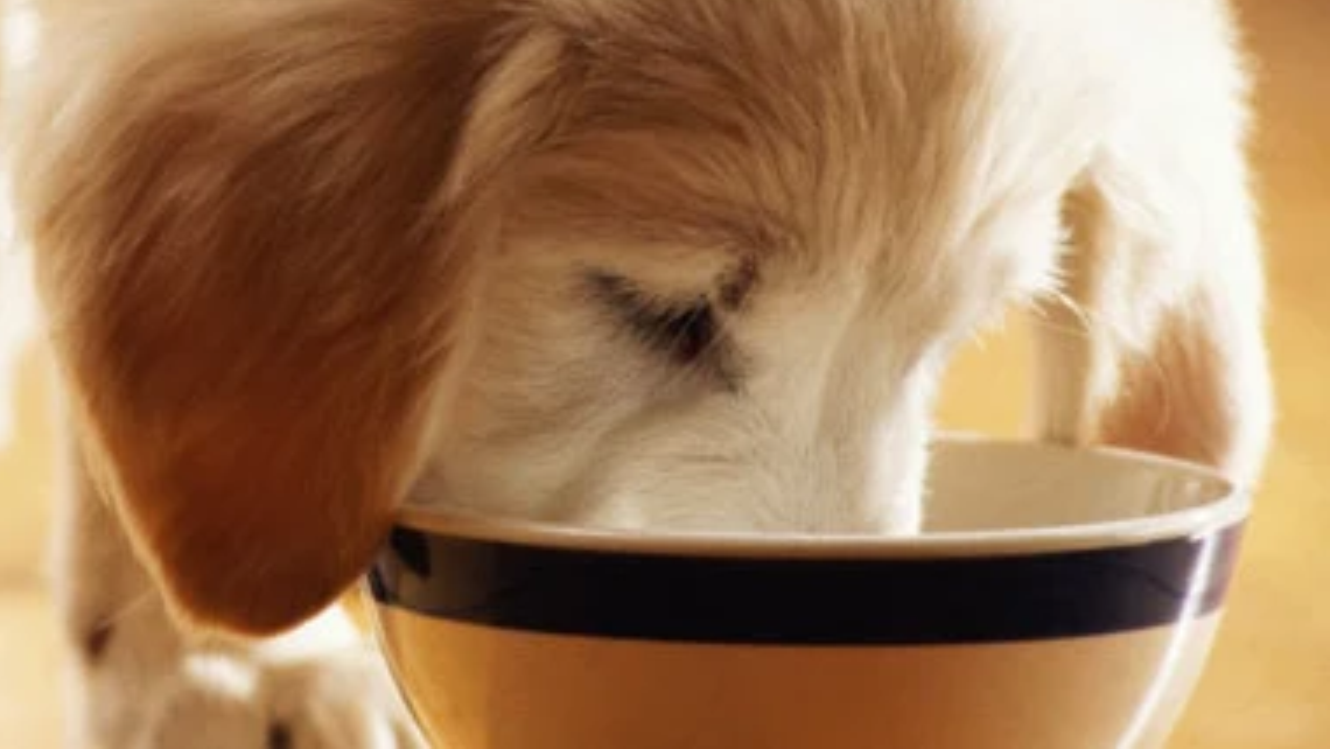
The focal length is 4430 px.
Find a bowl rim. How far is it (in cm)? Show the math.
Location: (873, 544)
Endpoints: (397, 523), (1251, 509)
Span in the image = √((1251 - 397)² + (523 - 509)²) = 854 px
Actual span ≈ 16.0 cm
Depth = focal length × actual span / span in the image = 4430 × 16.0 / 854 = 83.0 cm
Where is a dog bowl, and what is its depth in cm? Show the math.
Location: (831, 621)
Endpoints: (390, 649), (1223, 586)
Span in the image = √((1223 - 390)² + (649 - 586)²) = 835 px
Actual span ≈ 15.2 cm
Depth = focal length × actual span / span in the image = 4430 × 15.2 / 835 = 80.6 cm
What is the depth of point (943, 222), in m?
0.888
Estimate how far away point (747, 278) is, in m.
0.886
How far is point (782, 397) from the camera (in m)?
0.896
